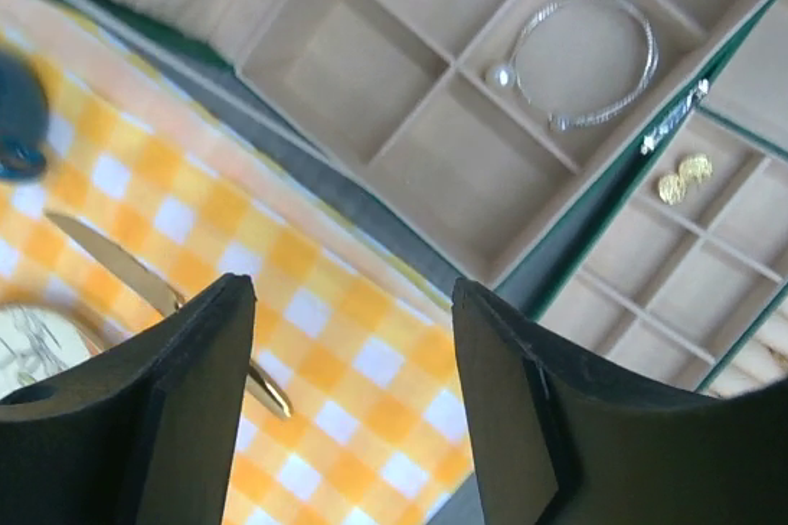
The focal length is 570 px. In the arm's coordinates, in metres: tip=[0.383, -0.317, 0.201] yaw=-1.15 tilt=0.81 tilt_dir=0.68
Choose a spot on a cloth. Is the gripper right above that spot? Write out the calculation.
Cloth: pixel (339, 482)
Where the gripper would land: (421, 231)
Error right in the image ≈ -0.059 m
Error up in the image ≈ -0.171 m
Image right, in the arm's axes = (cos(yaw), sin(yaw)) = (cos(-1.15), sin(-1.15)) = (0.408, -0.913)
Image up, in the arm's axes = (-sin(yaw), cos(yaw)) = (0.913, 0.408)
Move = error right × image right + error up × image up = -0.059 × (0.408, -0.913) + (-0.171) × (0.913, 0.408) = (-0.180, -0.016) m
Goal = tip + move = (0.383, -0.317) + (-0.180, -0.016) = (0.203, -0.333) m
Length of the move = √((-0.180)² + (-0.016)²) = 0.181 m
Lined up (within 0.02 m)? 0.181 ≥ 0.02, so no
